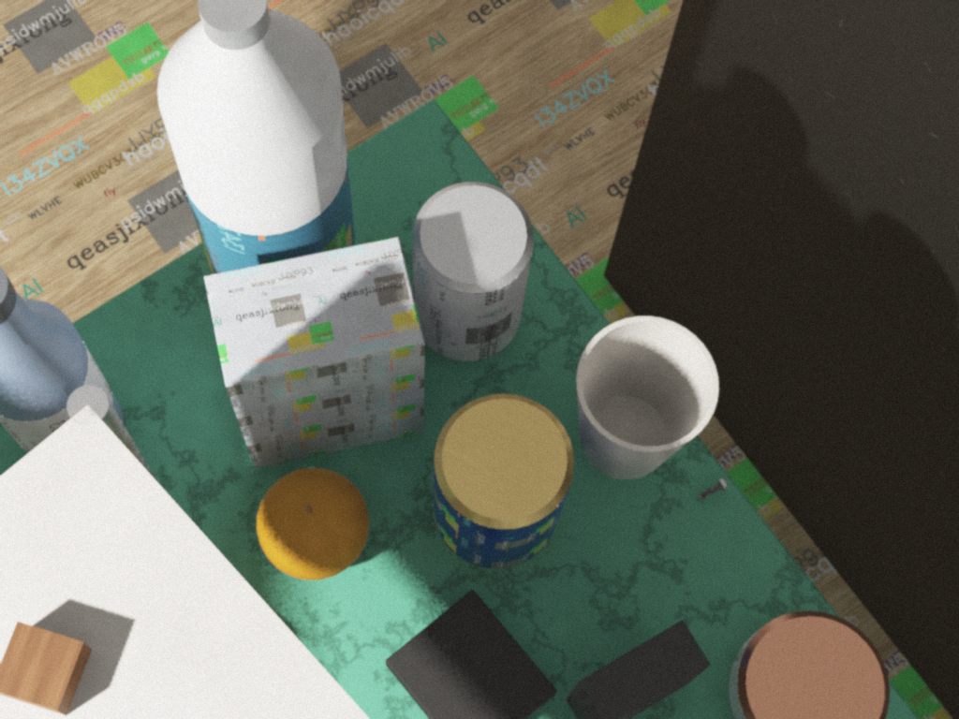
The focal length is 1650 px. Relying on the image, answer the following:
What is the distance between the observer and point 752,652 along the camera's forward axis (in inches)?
35.94

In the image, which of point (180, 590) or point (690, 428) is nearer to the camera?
point (180, 590)

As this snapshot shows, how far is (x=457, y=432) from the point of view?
0.87 metres

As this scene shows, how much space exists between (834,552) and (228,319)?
0.94 m

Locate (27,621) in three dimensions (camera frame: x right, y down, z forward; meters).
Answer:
(-0.179, 0.103, 0.650)

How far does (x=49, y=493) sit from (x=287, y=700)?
129 millimetres

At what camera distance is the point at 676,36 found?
126.2 centimetres

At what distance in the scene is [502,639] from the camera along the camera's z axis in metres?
0.92

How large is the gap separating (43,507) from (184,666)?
0.286 feet

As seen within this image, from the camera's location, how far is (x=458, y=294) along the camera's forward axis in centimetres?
89.0

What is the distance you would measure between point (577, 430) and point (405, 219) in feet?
0.56

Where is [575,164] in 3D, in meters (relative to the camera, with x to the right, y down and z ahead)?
(0.104, -0.211, 1.778)

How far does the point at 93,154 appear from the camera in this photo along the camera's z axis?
5.779ft

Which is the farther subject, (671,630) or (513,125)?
(513,125)

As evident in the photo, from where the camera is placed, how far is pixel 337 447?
0.97 m

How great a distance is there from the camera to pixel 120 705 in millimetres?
641

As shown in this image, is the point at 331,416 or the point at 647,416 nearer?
the point at 331,416
